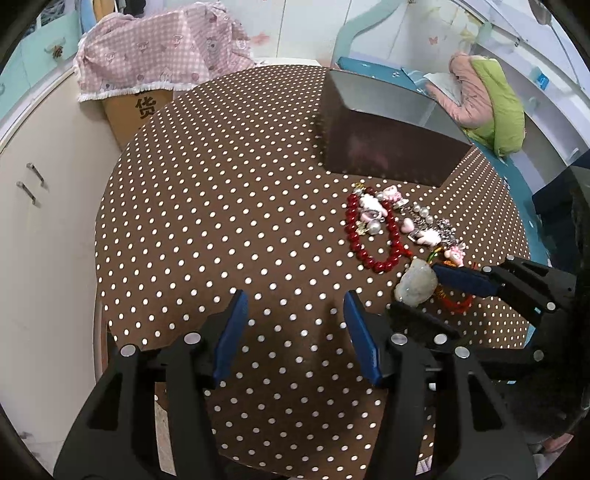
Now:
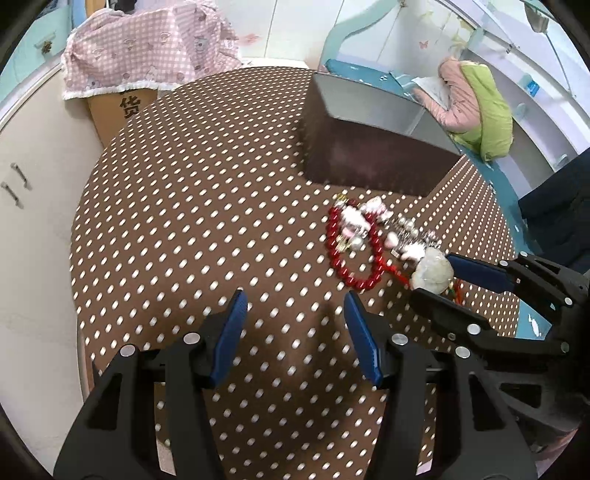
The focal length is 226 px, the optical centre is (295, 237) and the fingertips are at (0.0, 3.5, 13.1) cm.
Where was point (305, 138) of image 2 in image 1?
[323, 131]
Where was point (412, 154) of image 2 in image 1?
[425, 146]
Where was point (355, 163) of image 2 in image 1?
[371, 154]
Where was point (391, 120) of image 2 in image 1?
[405, 112]
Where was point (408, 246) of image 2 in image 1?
[424, 232]
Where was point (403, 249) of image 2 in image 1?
[419, 234]
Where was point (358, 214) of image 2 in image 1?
[376, 201]
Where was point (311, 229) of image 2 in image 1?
[332, 214]
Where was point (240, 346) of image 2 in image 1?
[248, 335]
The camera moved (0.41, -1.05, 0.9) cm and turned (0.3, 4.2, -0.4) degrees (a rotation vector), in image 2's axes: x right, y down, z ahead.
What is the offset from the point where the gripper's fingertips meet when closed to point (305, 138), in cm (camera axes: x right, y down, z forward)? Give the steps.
In image 1: (323, 131)
Lens distortion: small
Without the rotation = (323, 131) rotated by (-0.3, -4.2, 0.4) degrees = (307, 133)
Shift in y = 133 - 138 = -5 px, too small to triangulate
Depth by eye ≈ 20.0 cm
Right of the camera ≈ 0.9 cm
Down from the camera ≈ -9.4 cm
From the fingertips = (right, down, depth) - fingertips = (0.9, -9.4, 20.0) - (0.0, 3.5, 13.1) = (0.9, -12.9, 6.9) cm
Would closing now pinch that exact spot? no
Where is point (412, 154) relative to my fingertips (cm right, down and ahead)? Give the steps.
In image 1: (425, 146)
Lens distortion: too large to triangulate
Depth by eye ≈ 16.6 cm
Right of the camera ≈ 10.0 cm
Down from the camera ≈ -7.1 cm
From the fingertips = (right, down, depth) - fingertips = (10.0, -7.1, 16.6) - (0.0, 3.5, 13.1) = (10.0, -10.6, 3.5) cm
Would closing now pinch that exact spot? no
